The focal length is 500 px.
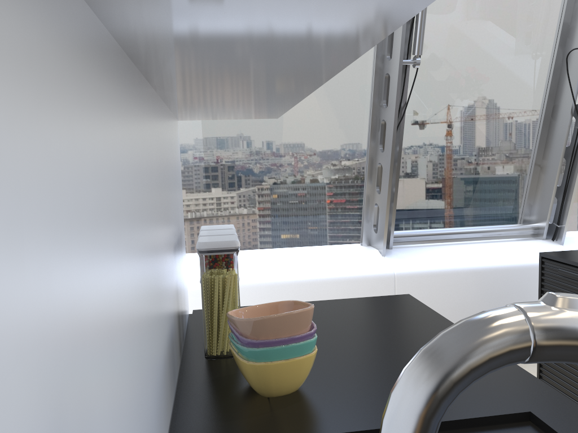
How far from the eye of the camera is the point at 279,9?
1.69ft

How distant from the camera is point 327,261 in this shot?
3380mm

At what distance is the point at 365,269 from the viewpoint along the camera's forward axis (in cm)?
330

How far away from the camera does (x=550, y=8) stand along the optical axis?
330 centimetres

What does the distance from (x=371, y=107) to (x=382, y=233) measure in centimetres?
85

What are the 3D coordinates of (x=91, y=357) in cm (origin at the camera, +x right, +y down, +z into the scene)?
(-17, 12, 43)

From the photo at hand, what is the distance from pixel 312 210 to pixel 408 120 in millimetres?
907

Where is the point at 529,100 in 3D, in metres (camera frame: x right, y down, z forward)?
(1.69, -0.82, 3.52)

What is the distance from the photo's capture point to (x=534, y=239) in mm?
3745

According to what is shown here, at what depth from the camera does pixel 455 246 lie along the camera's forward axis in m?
3.62

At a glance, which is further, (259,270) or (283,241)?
(283,241)

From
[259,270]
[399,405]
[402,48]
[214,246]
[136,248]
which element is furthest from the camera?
[259,270]

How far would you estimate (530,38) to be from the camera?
3.35 m

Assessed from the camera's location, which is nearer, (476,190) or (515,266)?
(515,266)

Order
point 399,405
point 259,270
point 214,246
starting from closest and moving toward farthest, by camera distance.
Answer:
point 399,405, point 214,246, point 259,270

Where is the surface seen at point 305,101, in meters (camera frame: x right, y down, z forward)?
(0.11, -0.75, 3.29)

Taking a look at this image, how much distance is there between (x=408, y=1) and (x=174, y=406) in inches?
36.9

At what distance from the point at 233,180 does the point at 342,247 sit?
3.13ft

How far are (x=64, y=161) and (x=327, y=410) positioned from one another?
82cm

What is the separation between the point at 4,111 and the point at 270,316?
800 millimetres

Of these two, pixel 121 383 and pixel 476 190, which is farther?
pixel 476 190

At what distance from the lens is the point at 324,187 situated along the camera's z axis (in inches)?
139

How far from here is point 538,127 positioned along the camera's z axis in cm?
361
